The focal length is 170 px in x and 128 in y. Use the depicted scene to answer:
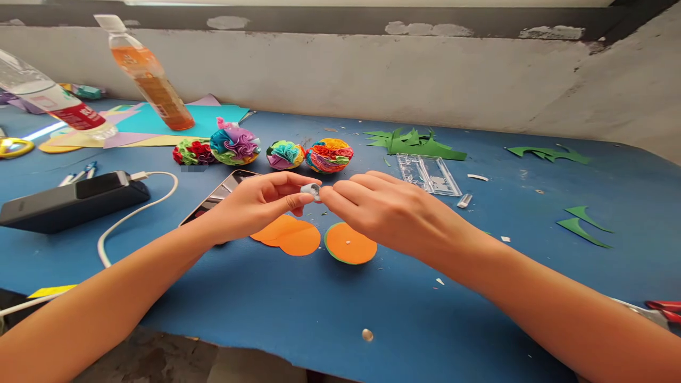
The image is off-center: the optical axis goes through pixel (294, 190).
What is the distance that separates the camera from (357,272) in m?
0.21

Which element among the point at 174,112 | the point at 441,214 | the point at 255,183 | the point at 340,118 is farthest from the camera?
the point at 340,118

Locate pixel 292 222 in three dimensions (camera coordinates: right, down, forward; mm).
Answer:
(-3, 62, 249)

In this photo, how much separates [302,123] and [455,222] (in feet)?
1.43

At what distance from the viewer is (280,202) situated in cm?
15.7

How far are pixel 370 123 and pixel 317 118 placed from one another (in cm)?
14.6

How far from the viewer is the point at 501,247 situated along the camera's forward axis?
11.5cm

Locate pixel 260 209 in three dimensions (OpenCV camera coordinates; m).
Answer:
(-0.030, 0.023, 0.149)

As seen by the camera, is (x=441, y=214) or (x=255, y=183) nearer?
(x=441, y=214)

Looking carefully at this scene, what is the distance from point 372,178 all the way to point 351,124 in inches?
16.02

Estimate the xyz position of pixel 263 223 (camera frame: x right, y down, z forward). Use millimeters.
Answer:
(-27, 39, 149)

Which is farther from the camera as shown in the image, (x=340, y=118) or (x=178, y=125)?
(x=340, y=118)

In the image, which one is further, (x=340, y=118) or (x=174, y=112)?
(x=340, y=118)

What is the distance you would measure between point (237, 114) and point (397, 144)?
427mm

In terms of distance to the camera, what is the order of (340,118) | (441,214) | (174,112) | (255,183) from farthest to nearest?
1. (340,118)
2. (174,112)
3. (255,183)
4. (441,214)

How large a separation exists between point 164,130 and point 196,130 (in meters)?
0.07

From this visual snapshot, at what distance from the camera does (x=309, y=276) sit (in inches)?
7.95

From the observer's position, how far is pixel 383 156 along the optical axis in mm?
354

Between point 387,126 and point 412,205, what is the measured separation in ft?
1.46

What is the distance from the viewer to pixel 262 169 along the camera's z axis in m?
0.34

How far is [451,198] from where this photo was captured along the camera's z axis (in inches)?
11.26

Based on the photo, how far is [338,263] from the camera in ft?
0.69

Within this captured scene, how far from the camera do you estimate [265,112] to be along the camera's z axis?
0.49 meters
